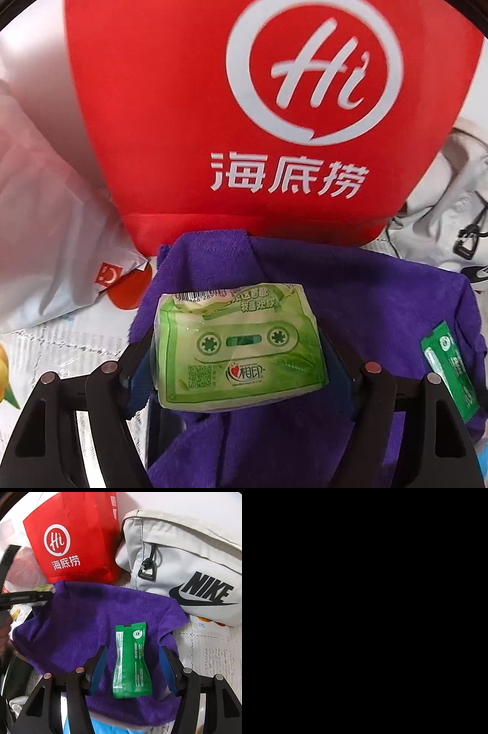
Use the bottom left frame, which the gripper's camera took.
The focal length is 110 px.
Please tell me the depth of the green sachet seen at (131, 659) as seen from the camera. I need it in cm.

15.7 cm

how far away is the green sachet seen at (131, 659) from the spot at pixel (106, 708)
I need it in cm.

8.1 cm

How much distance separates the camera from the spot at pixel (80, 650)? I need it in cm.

18.7 cm

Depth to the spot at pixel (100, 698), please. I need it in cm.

11.3 cm

